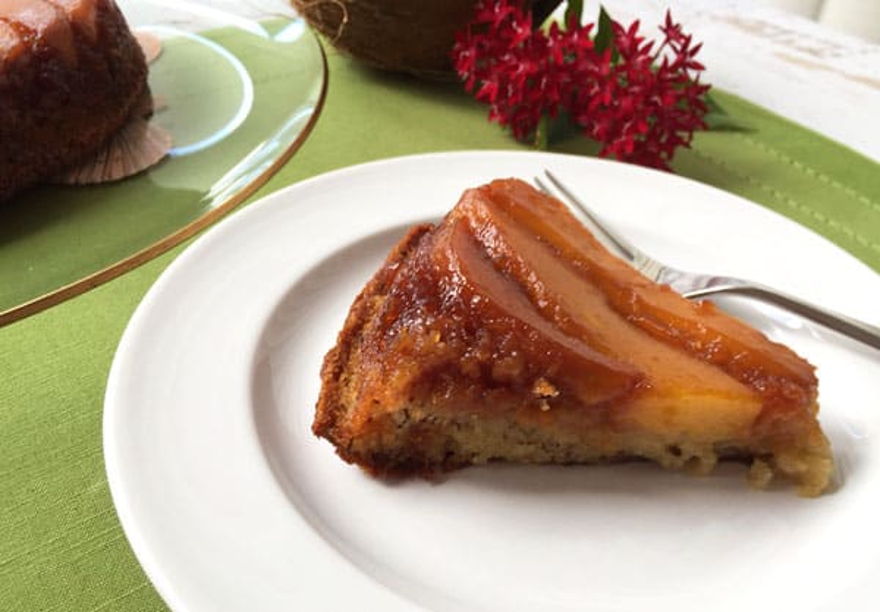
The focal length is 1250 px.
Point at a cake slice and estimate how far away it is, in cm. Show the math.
Pixel: (555, 360)
Endpoints: (348, 325), (814, 404)
Apparent span = √((814 − 348)² + (404 − 325)²) = 473 px
Physical span ≈ 10.5 cm
Depth = focal length × physical span ÷ apparent span = 1250 × 10.5 ÷ 473 = 27.7 cm
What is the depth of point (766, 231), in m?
0.334
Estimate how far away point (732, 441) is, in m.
0.278
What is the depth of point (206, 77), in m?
0.345
